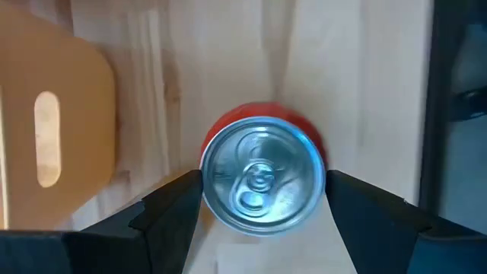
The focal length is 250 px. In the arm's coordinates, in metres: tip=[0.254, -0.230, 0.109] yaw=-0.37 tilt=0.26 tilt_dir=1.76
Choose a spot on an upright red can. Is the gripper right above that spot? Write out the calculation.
Upright red can: pixel (262, 179)
Spot straight below the gripper: (268, 182)
Offset right in the picture ≈ -0.003 m
Offset up in the picture ≈ 0.001 m
Picture right, in the arm's axes = (cos(yaw), sin(yaw)) = (cos(-0.37), sin(-0.37)) = (0.932, -0.362)
Picture up, in the arm's axes = (-sin(yaw), cos(yaw)) = (0.362, 0.932)
Move = offset right × picture right + offset up × picture up = -0.003 × (0.932, -0.362) + 0.001 × (0.362, 0.932) = (-0.002, 0.002) m
Target = tip + move = (0.254, -0.230) + (-0.002, 0.002) = (0.252, -0.228) m
Length of the move = √((-0.002)² + 0.002²) = 0.003 m
Lined up (within 0.02 m)? 0.003 < 0.02, so yes
